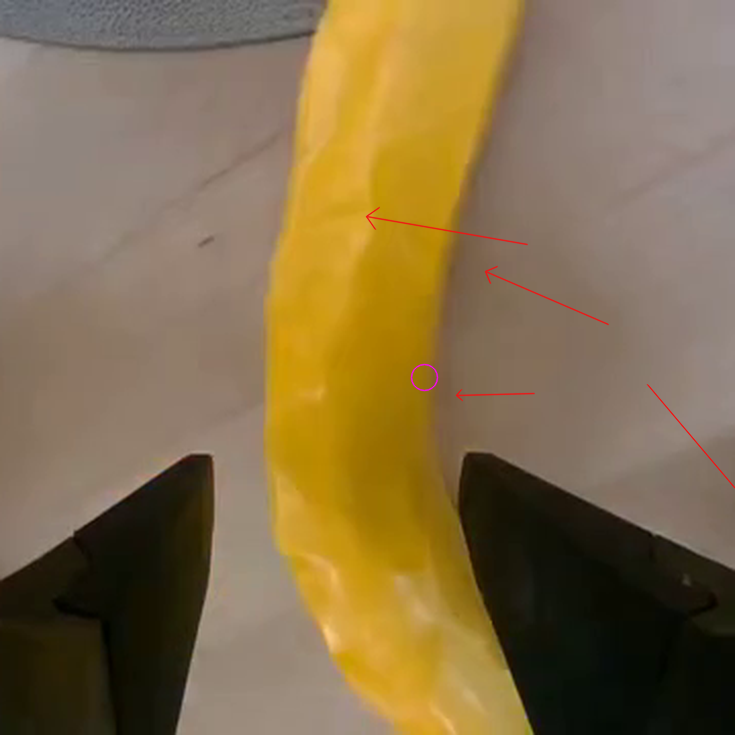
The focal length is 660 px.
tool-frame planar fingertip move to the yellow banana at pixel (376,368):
right: 1.1 centimetres, then up: 1.1 centimetres
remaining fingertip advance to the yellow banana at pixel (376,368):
3.0 centimetres
